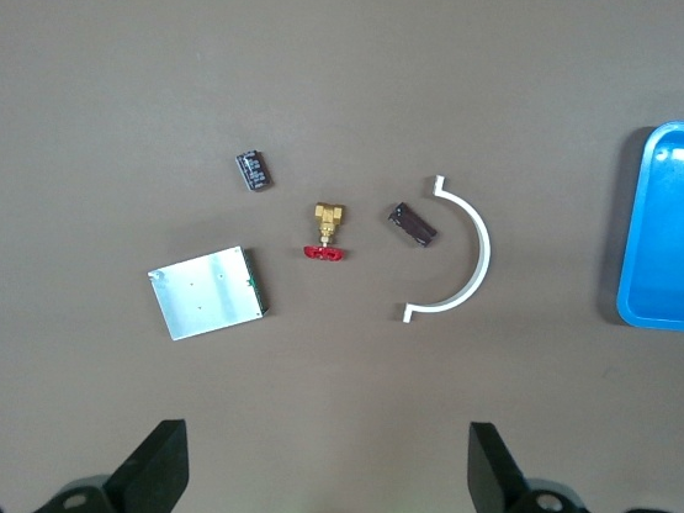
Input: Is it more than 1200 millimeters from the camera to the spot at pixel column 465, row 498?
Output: No
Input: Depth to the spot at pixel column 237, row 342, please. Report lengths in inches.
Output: 26.8 inches
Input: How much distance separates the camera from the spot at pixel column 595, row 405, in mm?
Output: 662 millimeters
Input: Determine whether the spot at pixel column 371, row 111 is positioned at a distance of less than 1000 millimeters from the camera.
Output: Yes
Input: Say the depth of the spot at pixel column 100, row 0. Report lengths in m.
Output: 0.621 meters
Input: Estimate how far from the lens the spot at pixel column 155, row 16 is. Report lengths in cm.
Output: 62.0 centimeters
